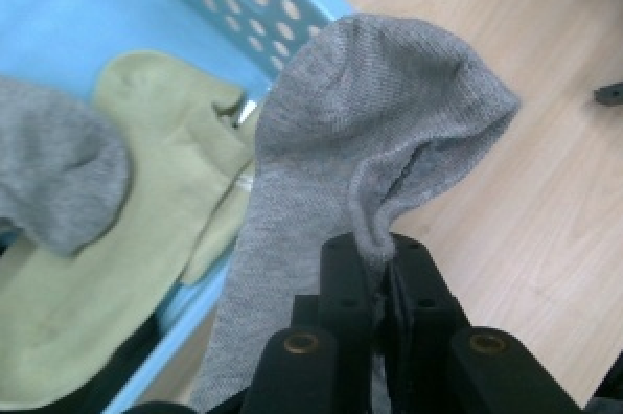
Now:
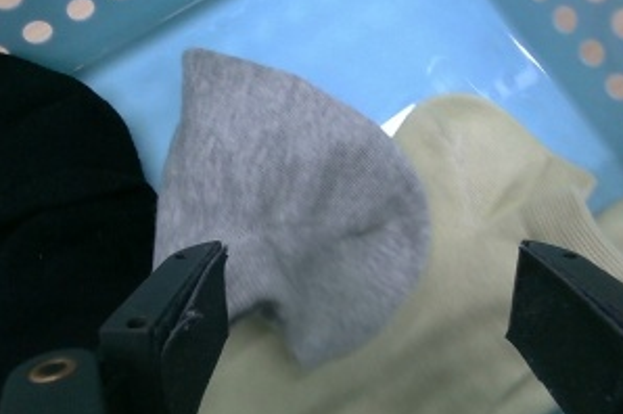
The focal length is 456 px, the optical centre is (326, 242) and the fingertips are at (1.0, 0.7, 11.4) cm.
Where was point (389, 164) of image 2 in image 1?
[74, 115]
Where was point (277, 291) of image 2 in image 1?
[8, 211]
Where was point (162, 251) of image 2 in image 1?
out of view
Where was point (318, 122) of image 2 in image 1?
[11, 100]
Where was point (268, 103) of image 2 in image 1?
out of view
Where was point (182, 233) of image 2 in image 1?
out of view
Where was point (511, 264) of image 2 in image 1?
[188, 160]
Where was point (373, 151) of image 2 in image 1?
[57, 110]
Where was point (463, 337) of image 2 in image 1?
[168, 213]
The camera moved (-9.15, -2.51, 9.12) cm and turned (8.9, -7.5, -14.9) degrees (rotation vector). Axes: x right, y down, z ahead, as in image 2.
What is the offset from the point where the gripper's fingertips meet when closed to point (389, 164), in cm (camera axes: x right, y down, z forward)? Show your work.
In image 1: (74, 115)
Lens distortion: small
With the camera's turn undone = (74, 115) rotated by (-8.9, 7.5, 14.9) degrees = (182, 146)
Disparity in x = 182 - 389 = -207 px
Pixels from centre = 182 - 326 = -144 px
Depth = (focal length * move right - pixels from centre * move ahead) / disparity = (456 * (-9.15) - (-144) * 9.12) / (-207) = (-4172.4 - (-1313.28)) / (-207) = -2859.12 / (-207) = 13.8 cm
Right of the camera = (x - centre x) * depth / focal length = (389 - 326) * 13.8 / 456 = 1.9 cm
Down from the camera = (y - centre y) * depth / focal length = (164 - 242) * 13.8 / 456 = -2.4 cm
Offset = (right, down, depth) - fingertips = (1.9, -2.4, 13.8) - (1.0, 0.7, 11.4) = (0.9, -3.1, 2.4) cm
Would the fingertips close on that exact spot? no
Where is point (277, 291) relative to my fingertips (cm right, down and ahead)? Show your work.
In image 1: (8, 211)
Lens distortion: small
With the camera's turn undone = (8, 211) rotated by (-8.9, 7.5, 14.9) degrees = (100, 214)
Disparity in x = 100 - 277 = -177 px
Pixels from centre = 100 - 326 = -226 px
Depth = (focal length * move right - pixels from centre * move ahead) / disparity = (456 * (-9.15) - (-226) * 9.12) / (-177) = (-4172.4 - (-2061.12)) / (-177) = -2111.28 / (-177) = 11.9 cm
Right of the camera = (x - centre x) * depth / focal length = (277 - 326) * 11.9 / 456 = -1.3 cm
Down from the camera = (y - centre y) * depth / focal length = (291 - 242) * 11.9 / 456 = 1.3 cm
Offset = (right, down, depth) - fingertips = (-1.3, 1.3, 11.9) - (1.0, 0.7, 11.4) = (-2.3, 0.6, 0.5) cm
Would the fingertips close on that exact spot? maybe
